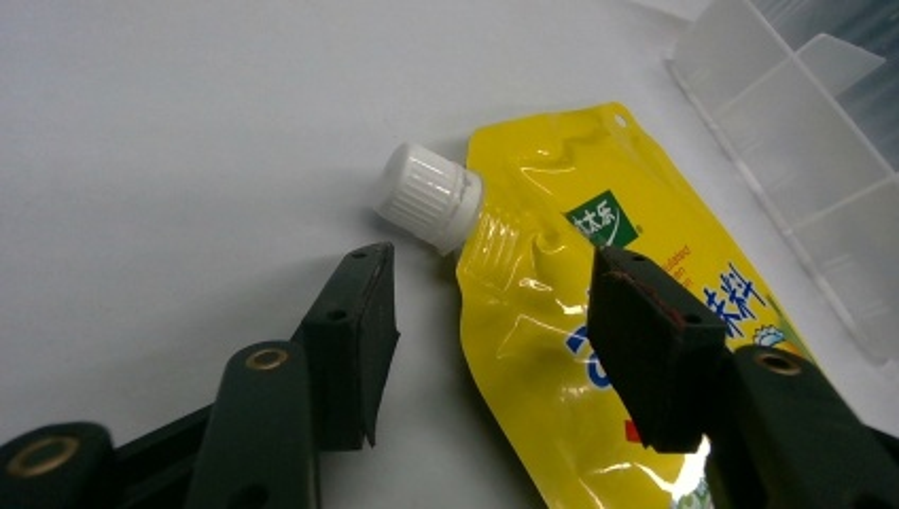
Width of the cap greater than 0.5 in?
yes
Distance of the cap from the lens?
4.6 in
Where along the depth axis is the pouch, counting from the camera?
4.1 in
